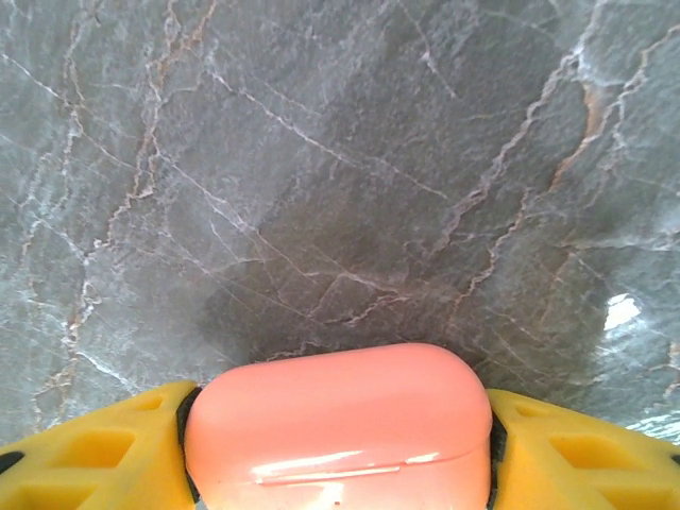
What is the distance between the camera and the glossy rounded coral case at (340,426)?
Roughly 7.1 cm from the viewpoint.
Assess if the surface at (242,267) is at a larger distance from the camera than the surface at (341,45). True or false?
true
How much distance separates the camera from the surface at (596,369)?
Estimated at 8.4 cm.
